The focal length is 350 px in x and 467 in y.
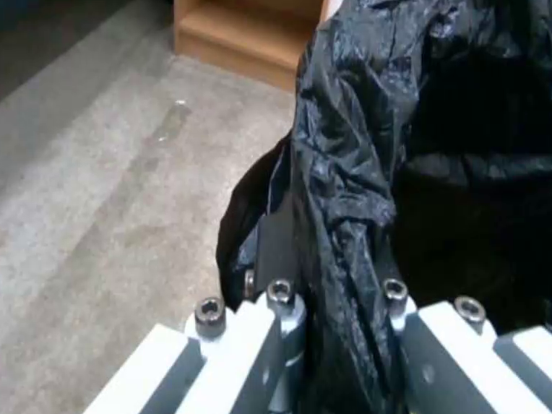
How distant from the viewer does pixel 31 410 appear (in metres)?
0.420

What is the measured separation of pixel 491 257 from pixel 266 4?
1.116 meters

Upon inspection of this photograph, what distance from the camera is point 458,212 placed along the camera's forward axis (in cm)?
19.6

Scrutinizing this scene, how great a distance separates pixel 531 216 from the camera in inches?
7.48

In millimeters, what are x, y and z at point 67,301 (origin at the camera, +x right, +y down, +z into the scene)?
(-299, 102, 508)

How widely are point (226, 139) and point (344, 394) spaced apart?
0.745m

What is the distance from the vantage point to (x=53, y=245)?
55.8 cm

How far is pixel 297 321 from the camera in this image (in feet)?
0.328

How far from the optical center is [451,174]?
188mm

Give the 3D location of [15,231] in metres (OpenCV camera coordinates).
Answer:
(-0.410, 0.029, 0.559)

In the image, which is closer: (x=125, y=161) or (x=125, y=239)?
(x=125, y=239)

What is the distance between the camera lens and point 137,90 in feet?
2.804

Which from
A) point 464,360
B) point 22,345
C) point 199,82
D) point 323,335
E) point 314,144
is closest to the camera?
point 464,360

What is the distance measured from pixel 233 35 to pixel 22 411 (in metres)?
0.809

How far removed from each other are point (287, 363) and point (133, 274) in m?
0.509

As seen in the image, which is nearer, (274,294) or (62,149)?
(274,294)

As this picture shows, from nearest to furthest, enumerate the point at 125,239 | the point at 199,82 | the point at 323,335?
1. the point at 323,335
2. the point at 125,239
3. the point at 199,82

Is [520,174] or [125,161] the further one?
[125,161]

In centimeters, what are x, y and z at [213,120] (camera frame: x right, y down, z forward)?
(-14.8, -15.5, 84.5)

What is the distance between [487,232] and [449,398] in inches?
5.85

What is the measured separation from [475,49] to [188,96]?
2.626 feet

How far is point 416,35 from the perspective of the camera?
0.133m

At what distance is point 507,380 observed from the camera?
0.227ft
